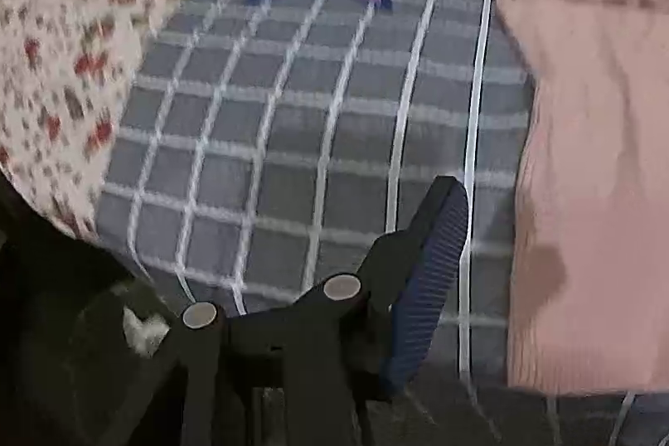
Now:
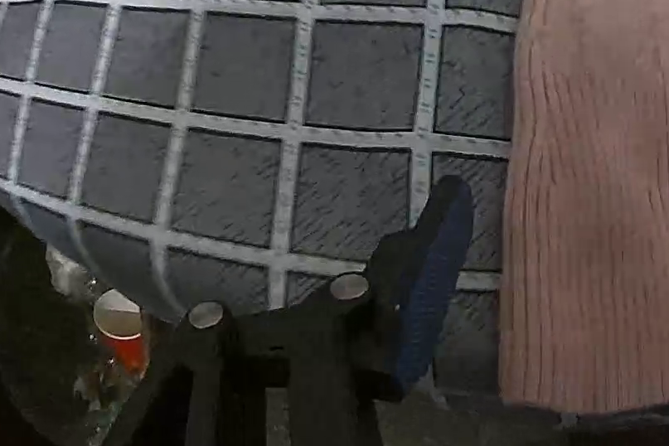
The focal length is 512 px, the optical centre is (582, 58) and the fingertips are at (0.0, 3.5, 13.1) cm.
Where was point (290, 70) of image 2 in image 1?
[385, 207]
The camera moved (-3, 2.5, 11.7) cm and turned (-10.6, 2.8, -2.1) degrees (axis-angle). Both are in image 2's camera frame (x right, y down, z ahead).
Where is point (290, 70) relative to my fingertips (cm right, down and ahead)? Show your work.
Match in image 1: (385, 207)
Lens distortion: too large to triangulate
Depth by eye ≈ 13.9 cm
Right of the camera ≈ -9.0 cm
Down from the camera ≈ 0.4 cm
From the fingertips = (right, down, depth) - fingertips = (-9.0, 0.4, 13.9) - (0.0, 3.5, 13.1) = (-9.0, -3.1, 0.8) cm
Between the fingers? no
